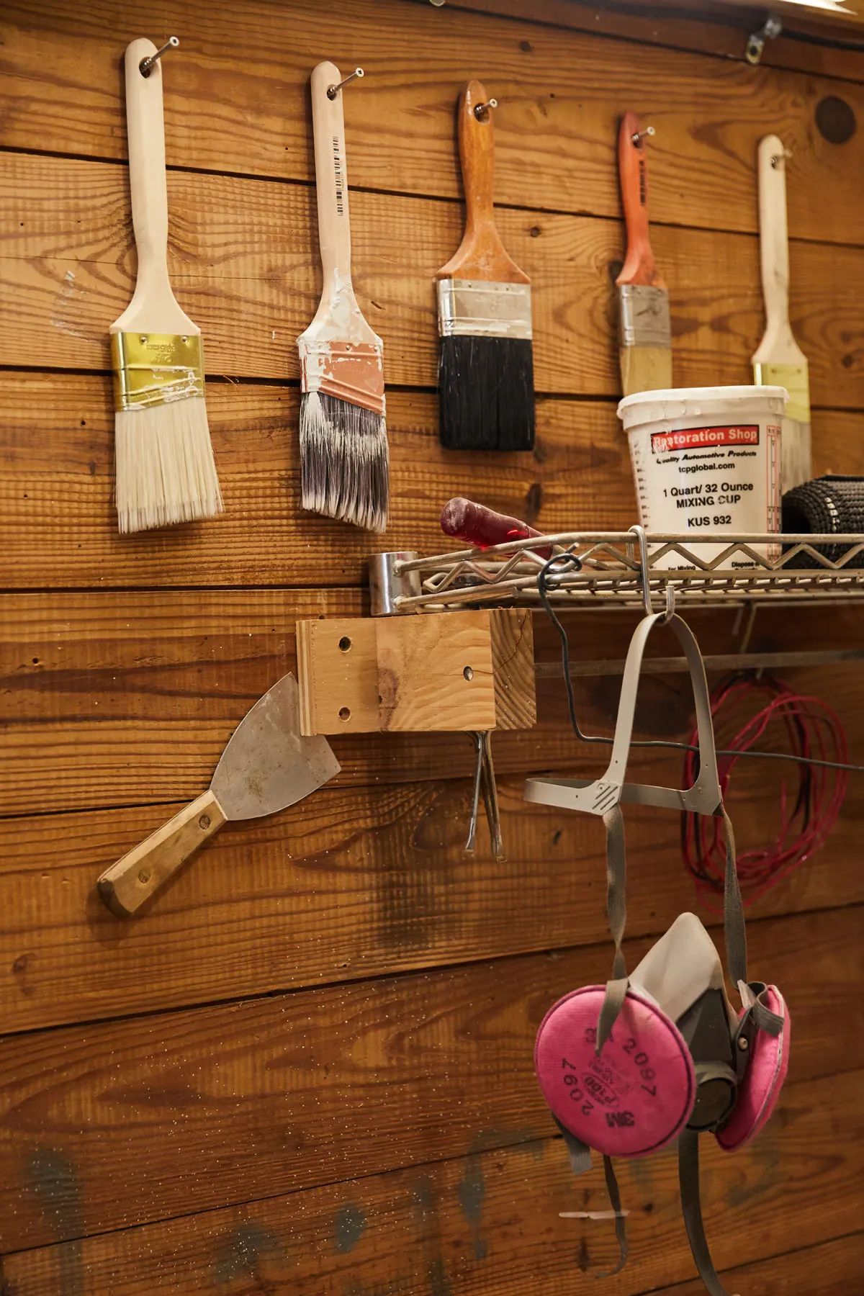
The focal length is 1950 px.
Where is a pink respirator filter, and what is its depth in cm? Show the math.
Position in the image: (619, 1076)
Opposite edges: (549, 1009), (677, 1135)
Span in the image = √((677 − 549)² + (1135 − 1009)²) = 180 px
True span ≈ 9.4 cm
Distance from the camera = focal length × true span / span in the image = 1950 × 9.4 / 180 = 101.8 cm
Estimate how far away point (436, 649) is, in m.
1.160
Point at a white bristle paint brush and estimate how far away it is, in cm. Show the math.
Position in the image: (157, 343)
Opposite edges: (137, 40), (165, 523)
Span in the image = √((165 − 137)² + (523 − 40)²) = 484 px
True span ≈ 29.4 cm
Distance from the camera = focal length × true span / span in the image = 1950 × 29.4 / 484 = 118.5 cm
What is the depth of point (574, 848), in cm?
134.1
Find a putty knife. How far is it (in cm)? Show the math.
Position in the image: (230, 793)
Opposite edges: (108, 905), (299, 729)
Span in the image = √((299 − 108)² + (905 − 729)²) = 260 px
True span ≈ 16.4 cm
Distance from the camera = focal length × true span / span in the image = 1950 × 16.4 / 260 = 123.0 cm
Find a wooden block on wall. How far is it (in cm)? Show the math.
Position in the image: (416, 674)
Opposite edges: (299, 677), (533, 669)
Span in the image = √((533 − 299)² + (677 − 669)²) = 234 px
True span ≈ 14.1 cm
Distance from the camera = focal length × true span / span in the image = 1950 × 14.1 / 234 = 117.5 cm
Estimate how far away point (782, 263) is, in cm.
140.1
